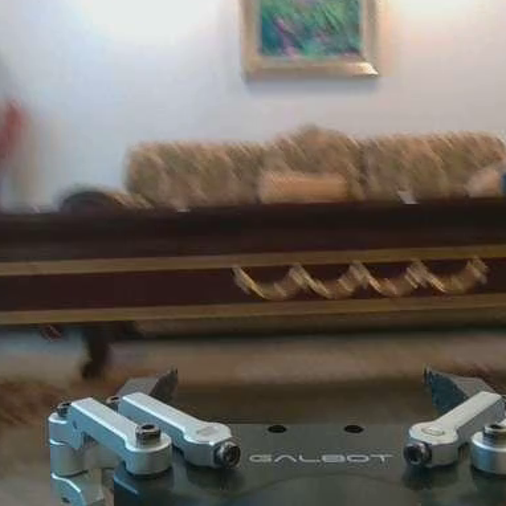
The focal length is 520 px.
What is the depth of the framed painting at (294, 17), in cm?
302.2
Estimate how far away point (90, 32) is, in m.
3.03
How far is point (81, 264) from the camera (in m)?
0.95
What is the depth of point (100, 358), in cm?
168.1
